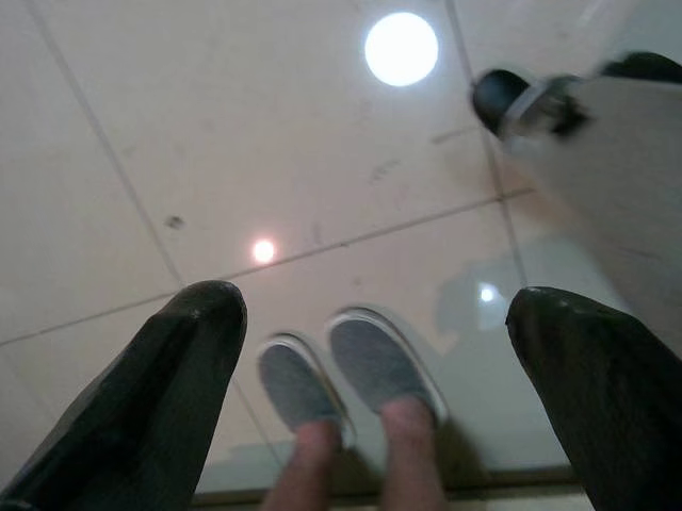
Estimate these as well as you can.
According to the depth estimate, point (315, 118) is 0.601 meters from the camera.
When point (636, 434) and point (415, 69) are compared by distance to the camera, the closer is point (636, 434).
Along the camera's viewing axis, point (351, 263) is 0.663 meters out.
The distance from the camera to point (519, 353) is 0.104 meters.
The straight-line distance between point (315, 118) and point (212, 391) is 0.560 meters.
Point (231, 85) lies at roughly 0.608 meters from the camera.
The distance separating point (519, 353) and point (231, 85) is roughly 0.602 meters.
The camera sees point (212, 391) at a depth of 0.085 meters.
